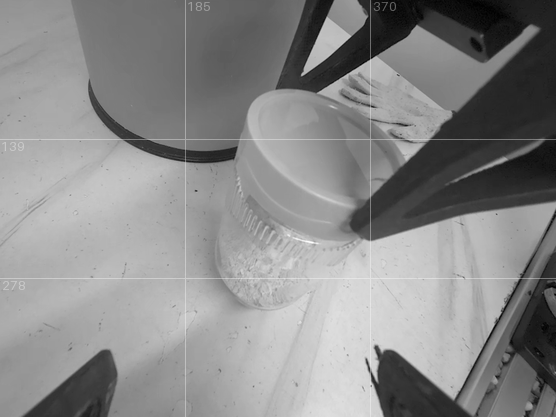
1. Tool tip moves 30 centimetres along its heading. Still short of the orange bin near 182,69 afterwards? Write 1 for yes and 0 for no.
0
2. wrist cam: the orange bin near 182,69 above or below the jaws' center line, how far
A correction of 9.3 centimetres up.
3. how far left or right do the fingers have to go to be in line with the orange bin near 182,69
Roughly 5.7 centimetres to the left for the orange bin near 182,69.
